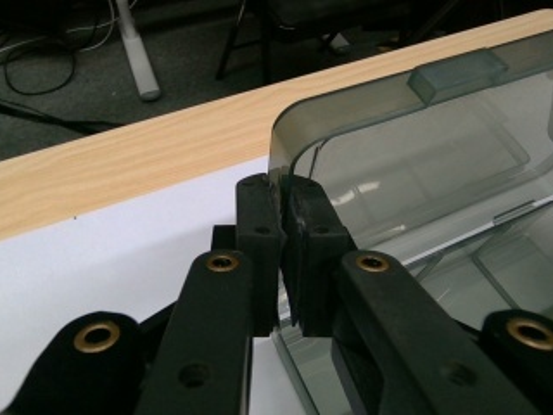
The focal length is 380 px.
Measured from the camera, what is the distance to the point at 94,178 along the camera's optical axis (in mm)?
303

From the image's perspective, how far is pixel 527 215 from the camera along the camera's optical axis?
23.5cm

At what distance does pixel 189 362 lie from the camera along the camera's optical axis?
0.172 ft

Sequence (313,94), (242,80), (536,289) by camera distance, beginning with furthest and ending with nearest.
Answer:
(242,80) → (313,94) → (536,289)

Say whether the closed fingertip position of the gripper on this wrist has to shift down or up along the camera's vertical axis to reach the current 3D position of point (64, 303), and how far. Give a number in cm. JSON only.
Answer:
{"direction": "down", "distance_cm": 5.7}

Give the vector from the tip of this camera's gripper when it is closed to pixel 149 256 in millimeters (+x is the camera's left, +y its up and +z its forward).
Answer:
(87, -31, 132)

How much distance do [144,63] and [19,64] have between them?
482mm

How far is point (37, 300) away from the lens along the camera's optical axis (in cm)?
22.2

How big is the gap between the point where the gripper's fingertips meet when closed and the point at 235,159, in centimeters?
21.9

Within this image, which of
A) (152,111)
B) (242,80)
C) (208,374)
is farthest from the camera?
(242,80)

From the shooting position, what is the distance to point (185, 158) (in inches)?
12.64

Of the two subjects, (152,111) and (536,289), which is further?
(152,111)

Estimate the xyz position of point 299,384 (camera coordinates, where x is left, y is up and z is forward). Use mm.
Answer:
(-11, -86, 183)

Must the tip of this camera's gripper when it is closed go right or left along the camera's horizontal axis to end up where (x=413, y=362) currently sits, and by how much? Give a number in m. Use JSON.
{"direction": "right", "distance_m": 0.017}

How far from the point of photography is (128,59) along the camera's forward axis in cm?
139.4

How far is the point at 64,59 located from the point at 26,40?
0.679ft

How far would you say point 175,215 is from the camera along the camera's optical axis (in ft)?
0.864

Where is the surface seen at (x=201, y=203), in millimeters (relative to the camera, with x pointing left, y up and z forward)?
(55, 3, 270)

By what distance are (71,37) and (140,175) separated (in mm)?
1507

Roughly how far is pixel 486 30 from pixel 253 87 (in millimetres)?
971

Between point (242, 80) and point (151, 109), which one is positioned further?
point (242, 80)

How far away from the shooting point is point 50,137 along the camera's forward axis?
1156 millimetres

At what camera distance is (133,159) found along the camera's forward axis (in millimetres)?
317

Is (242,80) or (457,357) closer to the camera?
(457,357)

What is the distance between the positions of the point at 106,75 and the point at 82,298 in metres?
1.342

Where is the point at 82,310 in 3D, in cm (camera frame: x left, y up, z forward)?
(11.9, -6.3, 22.1)

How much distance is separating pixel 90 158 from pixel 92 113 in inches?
41.82
